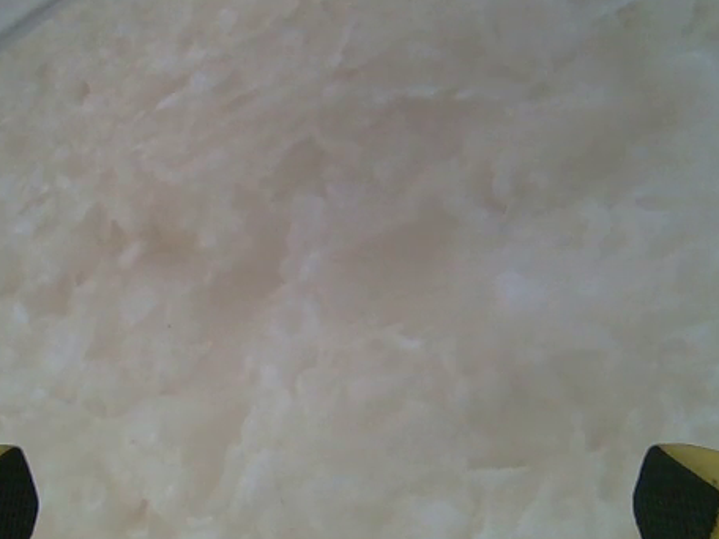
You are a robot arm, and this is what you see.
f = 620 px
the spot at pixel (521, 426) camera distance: 0.24 metres
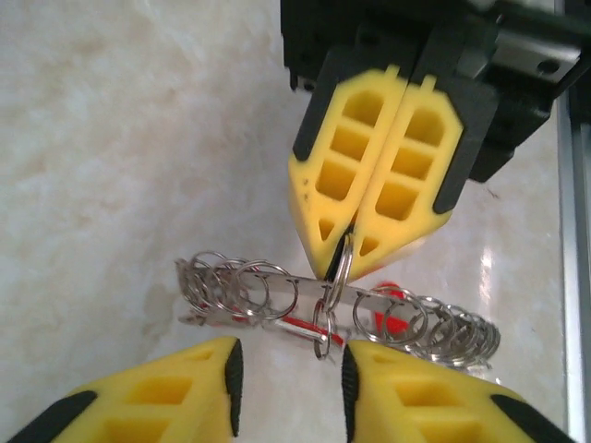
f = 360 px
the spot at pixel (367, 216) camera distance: 0.11 metres
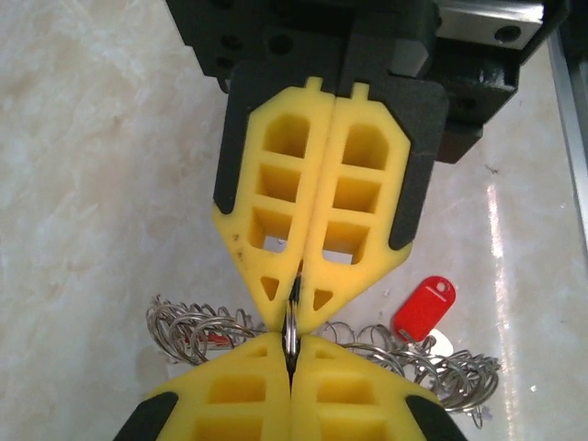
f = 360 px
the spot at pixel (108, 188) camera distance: 0.30 metres
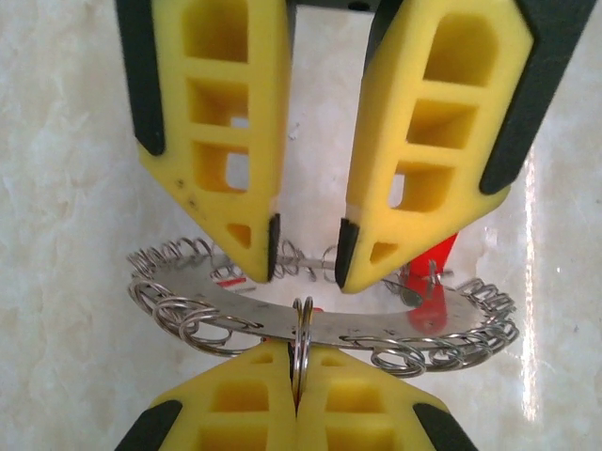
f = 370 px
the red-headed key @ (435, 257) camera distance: 0.22 metres
